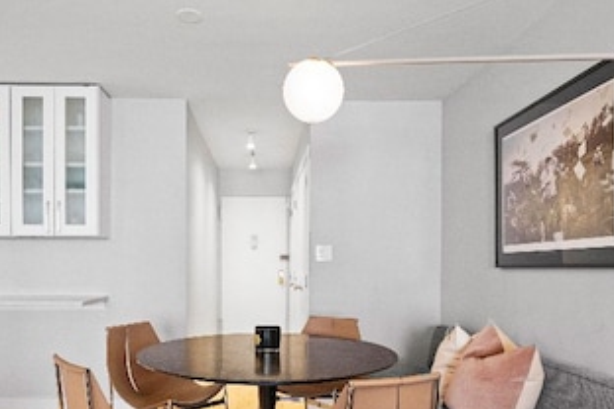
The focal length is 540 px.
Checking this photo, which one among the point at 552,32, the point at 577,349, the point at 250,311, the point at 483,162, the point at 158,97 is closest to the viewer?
the point at 577,349

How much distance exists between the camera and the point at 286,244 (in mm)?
7463

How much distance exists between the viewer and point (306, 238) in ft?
15.1

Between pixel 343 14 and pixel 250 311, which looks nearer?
pixel 343 14

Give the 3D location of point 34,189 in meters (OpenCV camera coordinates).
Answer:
(-1.98, -0.09, 3.85)

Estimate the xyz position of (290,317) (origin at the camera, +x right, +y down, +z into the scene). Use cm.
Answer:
(-22, 145, 666)

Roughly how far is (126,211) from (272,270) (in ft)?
11.3

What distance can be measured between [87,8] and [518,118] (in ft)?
7.62

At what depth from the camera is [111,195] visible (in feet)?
13.6

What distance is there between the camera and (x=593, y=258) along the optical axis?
232 cm

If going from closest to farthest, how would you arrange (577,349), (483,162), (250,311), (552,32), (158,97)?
(577,349) → (552,32) → (483,162) → (158,97) → (250,311)

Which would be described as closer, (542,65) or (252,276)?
(542,65)

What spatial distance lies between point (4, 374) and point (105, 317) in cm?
89

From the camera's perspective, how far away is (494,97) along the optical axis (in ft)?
11.4

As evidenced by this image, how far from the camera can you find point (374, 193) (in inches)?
169

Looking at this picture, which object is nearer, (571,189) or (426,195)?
(571,189)

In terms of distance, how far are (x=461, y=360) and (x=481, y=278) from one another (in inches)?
34.6

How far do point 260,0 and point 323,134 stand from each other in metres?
1.69

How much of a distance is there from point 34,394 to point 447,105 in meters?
3.89

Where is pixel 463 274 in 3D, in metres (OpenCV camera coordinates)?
(1.08, 0.51, 3.80)

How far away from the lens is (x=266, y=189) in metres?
7.53

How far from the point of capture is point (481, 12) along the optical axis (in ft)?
9.56

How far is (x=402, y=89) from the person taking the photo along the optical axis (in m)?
4.11
